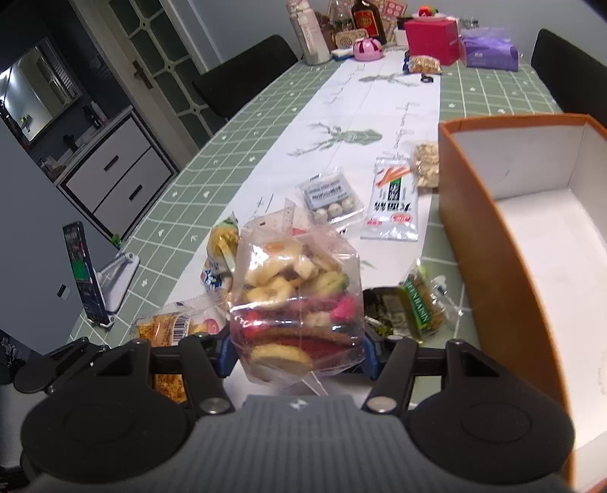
Find an orange box. Give the pixel, then the depth in inches. It may not be in the frame, in which case answer 'none'.
=> (489,242), 6.4 inches
Give a pixel on a stand, and its distance along the optical axis in inches. It may not be in the frame, in which case answer 'none'.
=> (120,284), 16.2 inches
Is the spot at pixel (479,323) nearer the camera than the spot at pixel (492,352) is? Return a boolean.
=> false
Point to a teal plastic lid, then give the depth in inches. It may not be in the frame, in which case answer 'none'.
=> none
Which is more close to camera, the spot at pixel (444,175) or the spot at pixel (186,90)?
=> When the spot at pixel (444,175) and the spot at pixel (186,90) are compared by distance to the camera, the closer is the spot at pixel (444,175).
Where in the image do you see the white carrot-print packet, and how far from the camera (in inches)? It may not be in the frame, in which case answer 'none'.
=> (392,204), 12.4 inches
